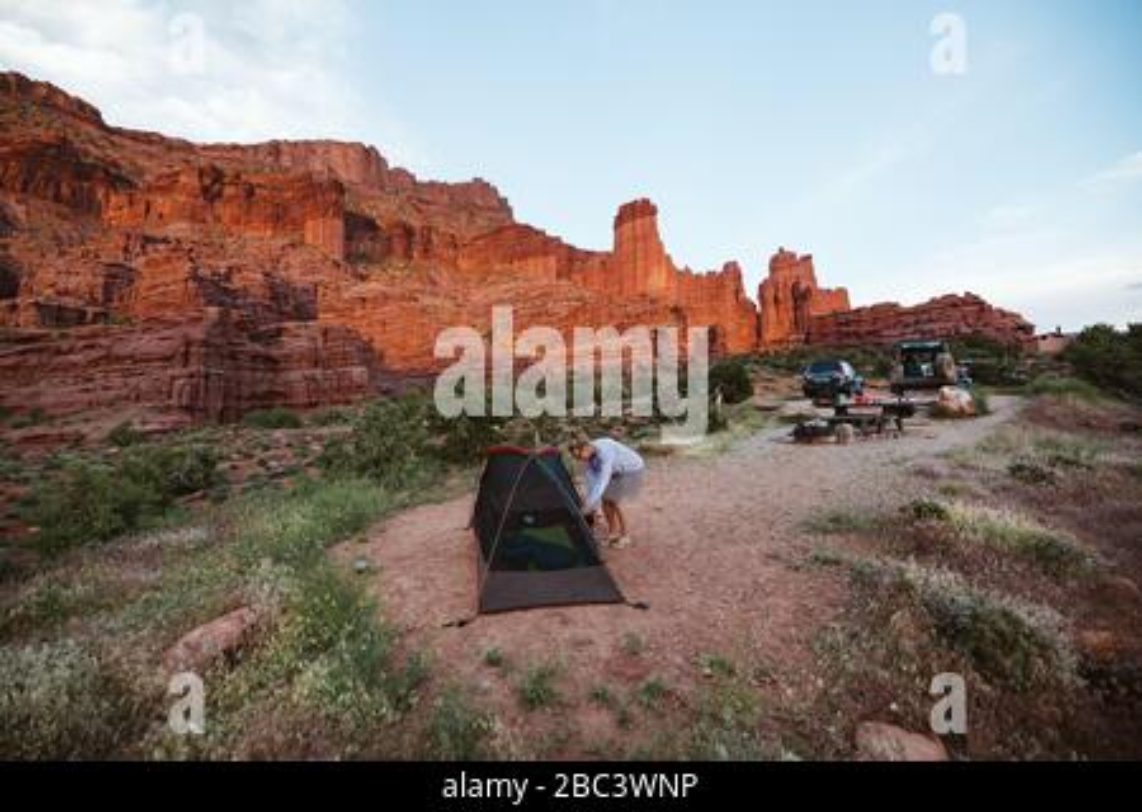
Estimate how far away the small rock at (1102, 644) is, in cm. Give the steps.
Endpoints: (1080, 644), (1120, 644)
True size: about 36.3 cm
Size in pixels = 1120 - 1080 = 40 px
Focal length: about 500 px
Depth = focal length * true size / size in pixels = 500 * 36.3 / 40 = 453.8 cm
